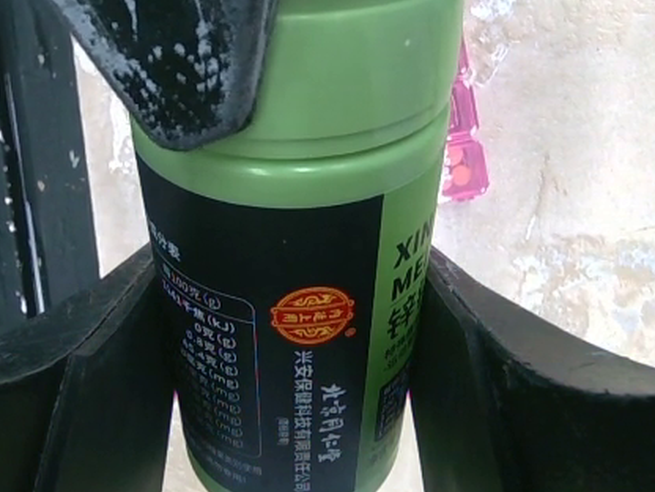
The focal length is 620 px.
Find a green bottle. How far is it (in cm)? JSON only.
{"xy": [292, 227], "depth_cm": 8.3}
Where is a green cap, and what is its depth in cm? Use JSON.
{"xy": [361, 59], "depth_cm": 7.1}
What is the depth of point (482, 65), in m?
0.310
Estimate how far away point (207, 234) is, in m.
0.086
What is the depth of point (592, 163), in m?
0.314
